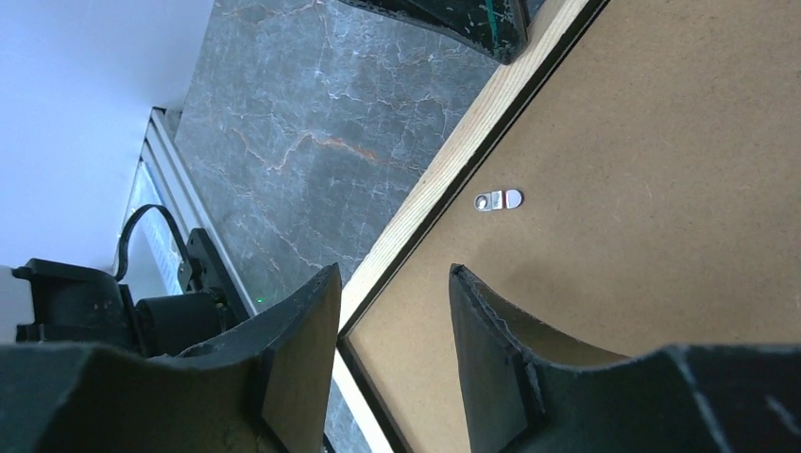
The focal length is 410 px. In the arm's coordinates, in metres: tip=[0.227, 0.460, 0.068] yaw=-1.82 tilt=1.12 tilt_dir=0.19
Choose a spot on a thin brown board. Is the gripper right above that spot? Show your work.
Thin brown board: pixel (643, 252)
Where the gripper would land: (465, 269)
Gap right in the image ≈ 0.071 m
Gap up in the image ≈ 0.008 m
Image right, in the arm's axes = (cos(yaw), sin(yaw)) = (cos(-1.82), sin(-1.82)) = (-0.247, -0.969)
Image up, in the arm's axes = (-sin(yaw), cos(yaw)) = (0.969, -0.247)
Move = gap right · image right + gap up · image up = 0.071 · (-0.247, -0.969) + 0.008 · (0.969, -0.247) = (-0.010, -0.071) m
Target = tip + move = (0.227, 0.460) + (-0.010, -0.071) = (0.217, 0.389) m
Distance to move = √((-0.010)² + (-0.071)²) = 0.072 m
Lined up (within 0.02 m)? 0.072 ≥ 0.02, so no
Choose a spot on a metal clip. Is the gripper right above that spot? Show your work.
Metal clip: pixel (496, 200)
Where the gripper would land: (465, 269)
Gap right in the image ≈ 0.018 m
Gap up in the image ≈ 0.029 m
Image right, in the arm's axes = (cos(yaw), sin(yaw)) = (cos(-1.82), sin(-1.82)) = (-0.247, -0.969)
Image up, in the arm's axes = (-sin(yaw), cos(yaw)) = (0.969, -0.247)
Move = gap right · image right + gap up · image up = 0.018 · (-0.247, -0.969) + 0.029 · (0.969, -0.247) = (0.024, -0.025) m
Target = tip + move = (0.227, 0.460) + (0.024, -0.025) = (0.251, 0.435) m
Distance to move = √(0.024² + (-0.025)²) = 0.035 m
Lined up (within 0.02 m)? 0.035 ≥ 0.02, so no
